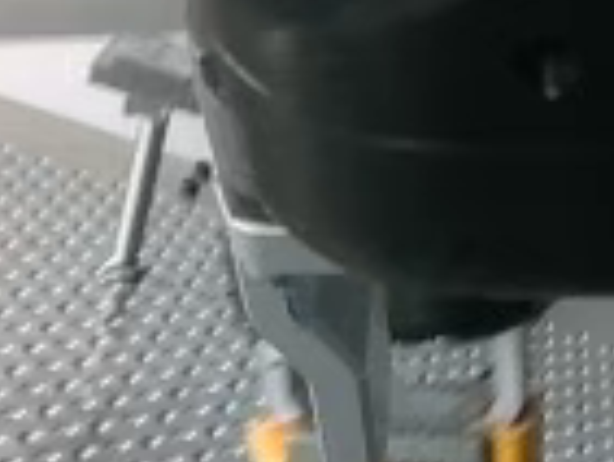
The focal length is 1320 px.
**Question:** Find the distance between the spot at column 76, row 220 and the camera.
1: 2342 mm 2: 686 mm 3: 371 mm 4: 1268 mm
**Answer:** 2

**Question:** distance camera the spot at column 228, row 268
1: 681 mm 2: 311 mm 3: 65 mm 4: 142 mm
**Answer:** 1

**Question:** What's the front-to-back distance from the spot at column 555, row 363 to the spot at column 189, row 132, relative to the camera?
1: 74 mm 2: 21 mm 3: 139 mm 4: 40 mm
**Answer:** 3

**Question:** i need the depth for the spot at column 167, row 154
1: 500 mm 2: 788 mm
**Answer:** 2

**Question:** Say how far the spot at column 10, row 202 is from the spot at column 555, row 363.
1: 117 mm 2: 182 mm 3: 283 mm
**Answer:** 3

